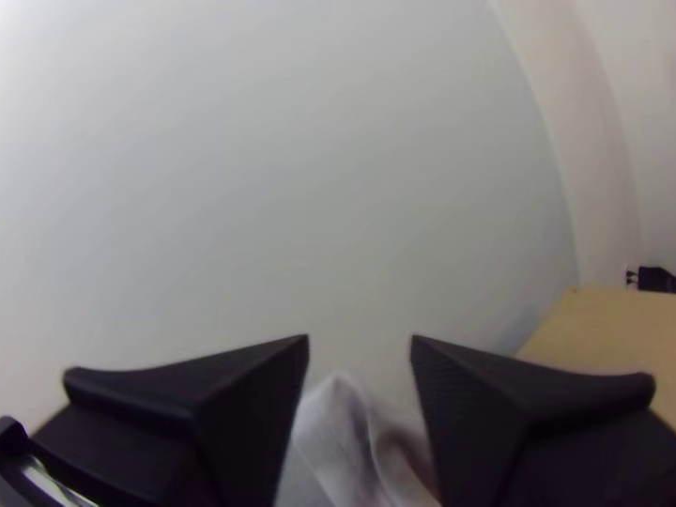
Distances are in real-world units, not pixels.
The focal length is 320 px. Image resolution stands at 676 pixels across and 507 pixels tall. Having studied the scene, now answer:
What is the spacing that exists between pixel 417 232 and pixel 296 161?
0.216 meters

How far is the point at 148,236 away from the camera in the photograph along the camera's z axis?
0.334 m

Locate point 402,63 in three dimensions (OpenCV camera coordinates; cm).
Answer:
(10.5, -32.6, 47.7)

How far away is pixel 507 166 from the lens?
59.7 cm

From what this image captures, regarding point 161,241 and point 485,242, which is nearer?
point 161,241

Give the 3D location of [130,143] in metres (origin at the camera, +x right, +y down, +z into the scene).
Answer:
(-0.252, -0.133, 0.318)

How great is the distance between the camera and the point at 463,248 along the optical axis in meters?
0.537

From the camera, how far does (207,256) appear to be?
366mm

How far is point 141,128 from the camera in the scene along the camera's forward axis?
12.67 inches

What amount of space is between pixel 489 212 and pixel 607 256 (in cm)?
75.6

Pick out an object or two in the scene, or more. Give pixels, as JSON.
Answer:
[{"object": "grey t-shirt", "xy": [339, 442]}]

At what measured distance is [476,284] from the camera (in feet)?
1.809

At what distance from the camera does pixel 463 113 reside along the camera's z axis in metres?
0.539

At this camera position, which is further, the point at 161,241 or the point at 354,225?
the point at 354,225

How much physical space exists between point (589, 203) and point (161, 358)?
3.752 feet

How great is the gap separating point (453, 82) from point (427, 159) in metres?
0.191

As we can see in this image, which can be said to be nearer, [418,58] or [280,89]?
[280,89]

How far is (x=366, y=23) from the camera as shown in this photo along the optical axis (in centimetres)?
44.6
